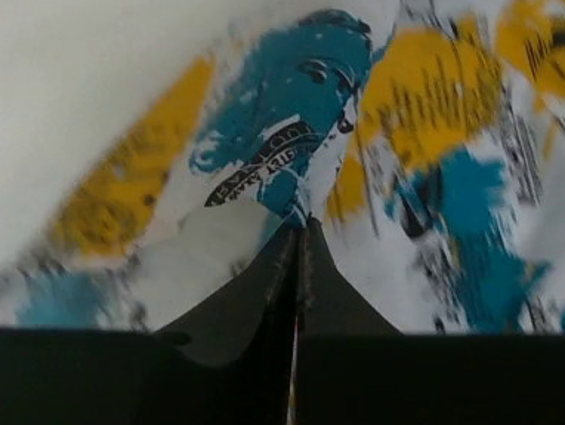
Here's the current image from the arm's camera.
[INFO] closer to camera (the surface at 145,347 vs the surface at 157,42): the surface at 145,347
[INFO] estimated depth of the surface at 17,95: 12.1 in
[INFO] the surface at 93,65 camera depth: 12.3 in
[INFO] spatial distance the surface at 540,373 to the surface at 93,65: 12.4 in
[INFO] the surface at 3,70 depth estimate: 12.0 in
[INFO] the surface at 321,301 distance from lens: 3.6 in
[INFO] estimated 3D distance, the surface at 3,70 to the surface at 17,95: 0.6 in
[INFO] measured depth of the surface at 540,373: 1.3 in
